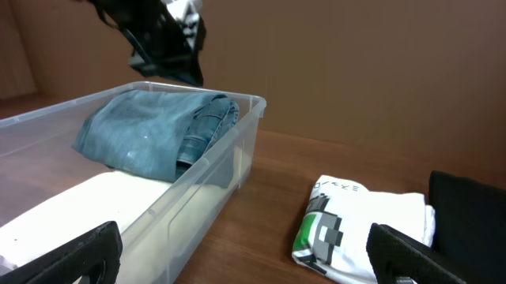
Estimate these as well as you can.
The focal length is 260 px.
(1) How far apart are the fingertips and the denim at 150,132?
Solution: The gap is 319 mm.
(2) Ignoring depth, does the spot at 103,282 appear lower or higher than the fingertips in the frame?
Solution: The spot at 103,282 is lower in the frame.
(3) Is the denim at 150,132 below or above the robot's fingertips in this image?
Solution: In the image, the denim at 150,132 is above the robot's fingertips.
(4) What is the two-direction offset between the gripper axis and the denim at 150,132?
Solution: Shift 148 mm to the left and 73 mm down.
